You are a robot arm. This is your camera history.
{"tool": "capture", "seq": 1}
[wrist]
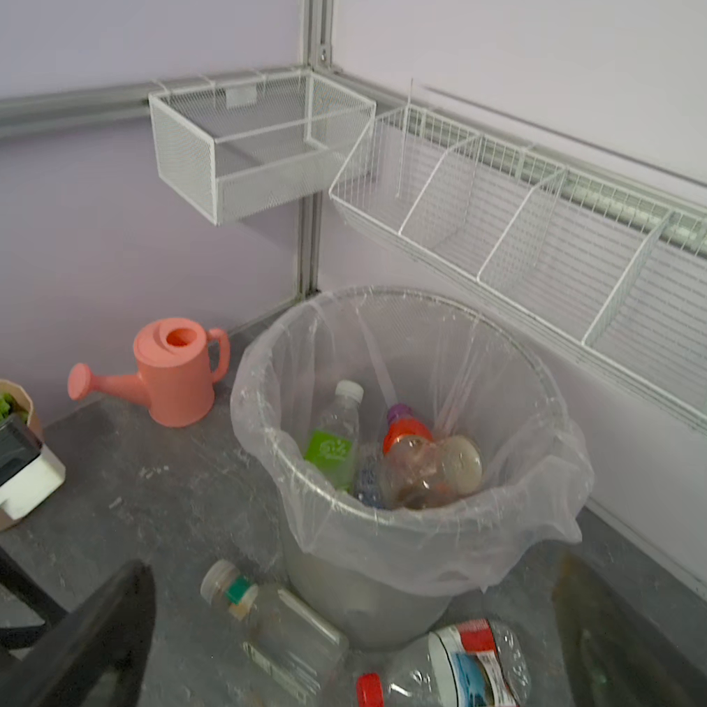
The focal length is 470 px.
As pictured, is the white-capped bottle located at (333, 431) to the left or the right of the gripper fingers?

Left

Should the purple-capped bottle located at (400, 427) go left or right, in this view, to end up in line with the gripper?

Left

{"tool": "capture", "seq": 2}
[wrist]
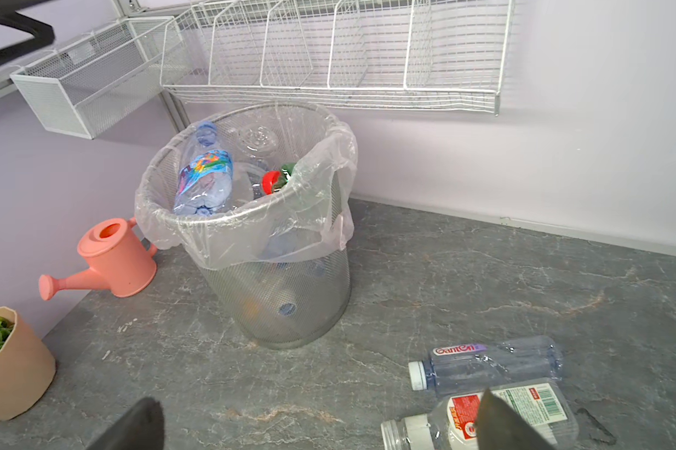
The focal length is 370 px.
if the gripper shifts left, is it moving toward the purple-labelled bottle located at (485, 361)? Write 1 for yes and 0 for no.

0

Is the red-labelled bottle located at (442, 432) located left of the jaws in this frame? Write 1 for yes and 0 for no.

0

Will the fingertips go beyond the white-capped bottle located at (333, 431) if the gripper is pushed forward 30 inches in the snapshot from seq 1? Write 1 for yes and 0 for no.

1

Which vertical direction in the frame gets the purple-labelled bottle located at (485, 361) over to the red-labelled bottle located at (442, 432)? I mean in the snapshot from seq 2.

Down

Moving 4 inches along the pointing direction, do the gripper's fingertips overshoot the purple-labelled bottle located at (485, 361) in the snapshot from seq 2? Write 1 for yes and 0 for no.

0

